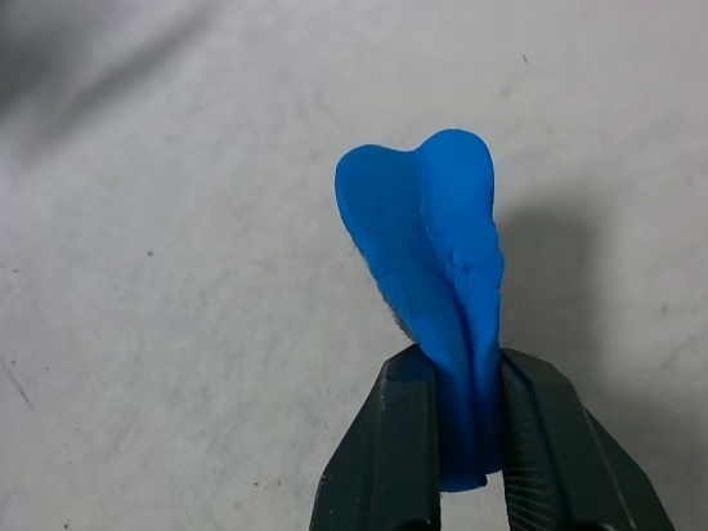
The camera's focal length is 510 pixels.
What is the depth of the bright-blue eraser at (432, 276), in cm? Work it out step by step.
Real size ~ 6.4 cm
Opposite edges: (408, 151), (473, 488)
Size in pixels = sqrt((473 - 408)**2 + (488 - 151)**2) = 343 px
Depth = focal length * real size / size in pixels = 510 * 6.4 / 343 = 9.5 cm
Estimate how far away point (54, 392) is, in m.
0.163
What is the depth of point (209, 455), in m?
0.145
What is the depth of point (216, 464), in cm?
14.4
